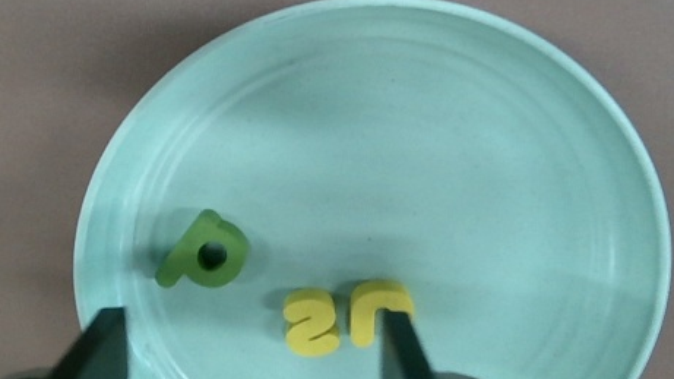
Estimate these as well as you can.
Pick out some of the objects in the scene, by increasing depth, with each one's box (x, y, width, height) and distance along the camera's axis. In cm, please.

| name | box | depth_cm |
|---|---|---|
| green letter | [155, 209, 94, 78] | 20.5 |
| yellow letter | [349, 281, 65, 66] | 20.6 |
| yellow letter | [284, 288, 55, 69] | 20.9 |

